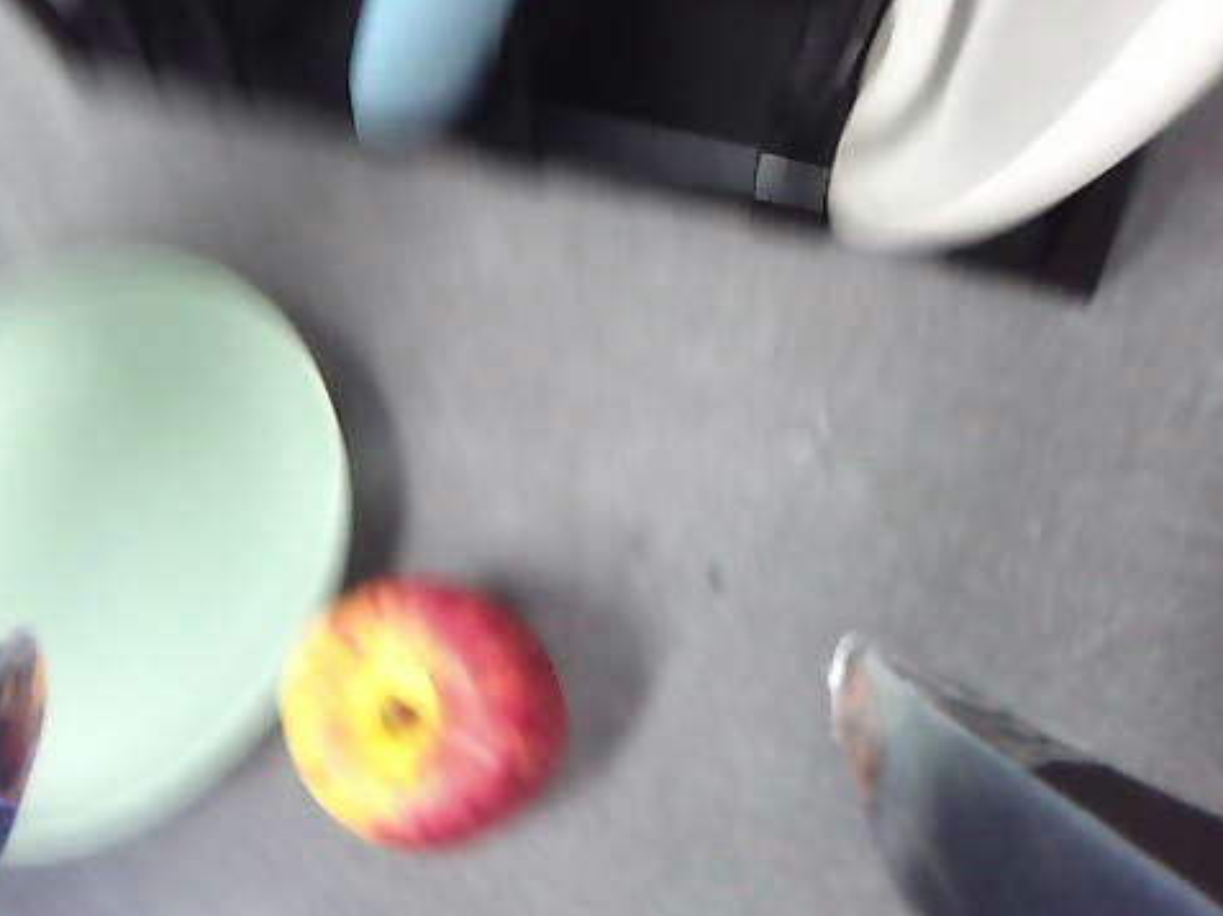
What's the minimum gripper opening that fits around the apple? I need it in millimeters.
approximately 67 mm
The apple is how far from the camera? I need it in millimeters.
approximately 282 mm
